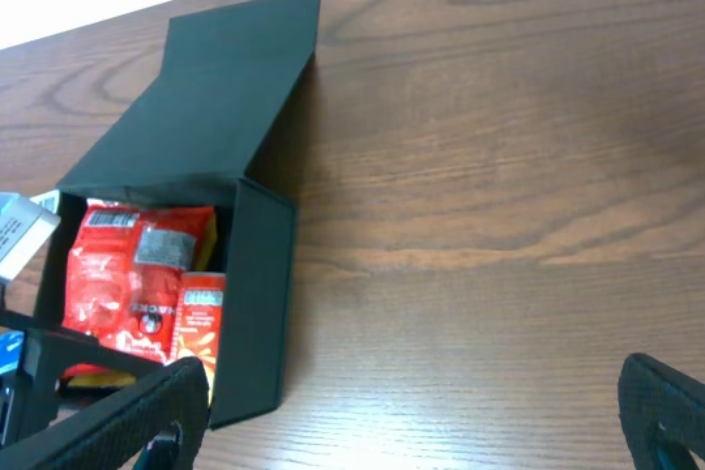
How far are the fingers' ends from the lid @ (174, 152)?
About 349 millimeters.

